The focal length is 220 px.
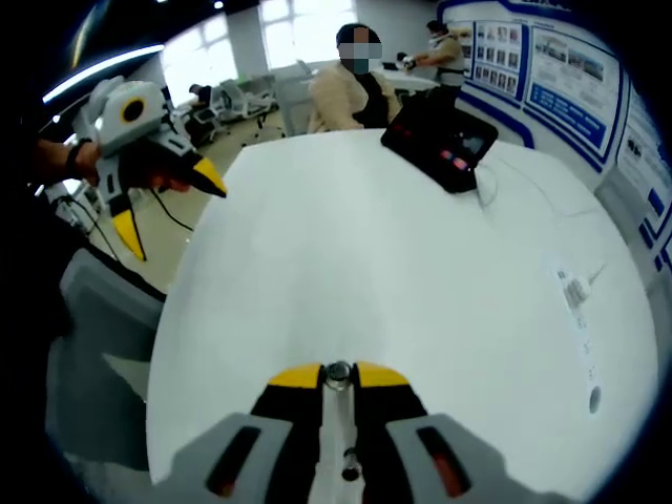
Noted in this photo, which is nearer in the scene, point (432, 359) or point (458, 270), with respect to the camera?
point (432, 359)

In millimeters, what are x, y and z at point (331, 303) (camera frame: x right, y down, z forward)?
(-9, 45, 225)

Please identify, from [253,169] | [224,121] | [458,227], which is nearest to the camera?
[458,227]

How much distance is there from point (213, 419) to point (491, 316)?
313 mm

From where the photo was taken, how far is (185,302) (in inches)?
9.24

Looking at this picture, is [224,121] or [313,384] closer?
[313,384]

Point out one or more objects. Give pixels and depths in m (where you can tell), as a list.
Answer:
- white table [347,253]: 0.262 m
- power strip [576,287]
- seated person [362,100]: 0.700 m
- metal pin [338,370]
- tablet [441,142]: 0.325 m

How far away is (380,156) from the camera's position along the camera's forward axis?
0.40 metres

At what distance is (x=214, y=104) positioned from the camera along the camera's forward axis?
2.34 m

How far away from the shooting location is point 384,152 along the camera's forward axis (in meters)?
0.41

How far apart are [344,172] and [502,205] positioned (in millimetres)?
291

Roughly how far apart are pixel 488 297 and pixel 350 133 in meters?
0.48

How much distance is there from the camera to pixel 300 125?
871 mm

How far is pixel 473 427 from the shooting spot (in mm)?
131

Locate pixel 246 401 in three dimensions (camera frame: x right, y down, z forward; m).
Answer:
(-0.089, 0.135, 0.165)

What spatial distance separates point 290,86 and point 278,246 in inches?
36.93

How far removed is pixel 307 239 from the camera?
0.920ft

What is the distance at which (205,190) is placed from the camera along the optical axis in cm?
18.5
